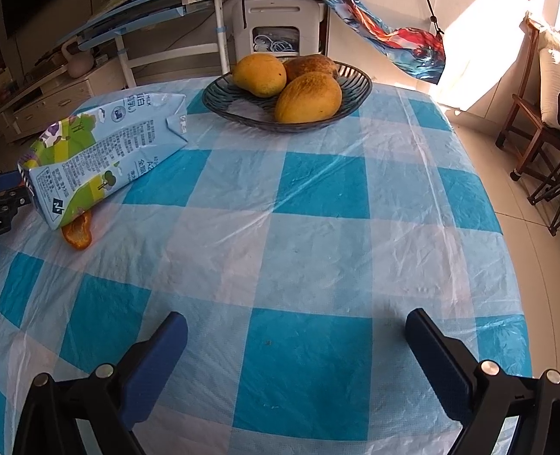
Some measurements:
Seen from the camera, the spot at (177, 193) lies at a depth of 16.4 centimetres.
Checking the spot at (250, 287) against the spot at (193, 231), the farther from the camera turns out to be the spot at (193, 231).
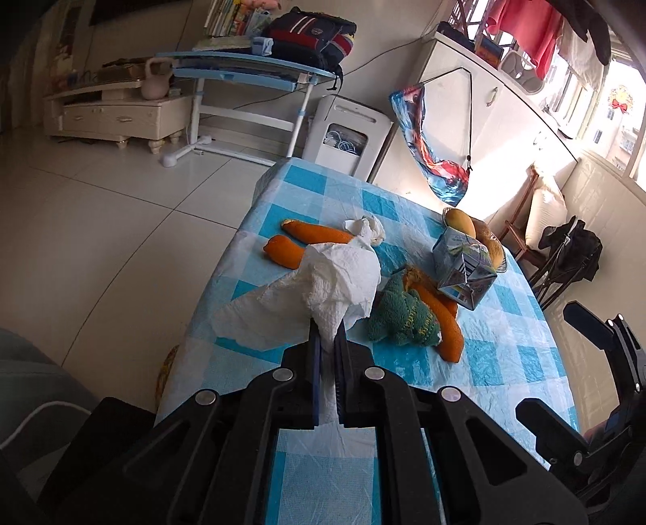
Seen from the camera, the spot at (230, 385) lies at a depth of 12.6 centimetres.
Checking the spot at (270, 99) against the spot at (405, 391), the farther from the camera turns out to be the spot at (270, 99).
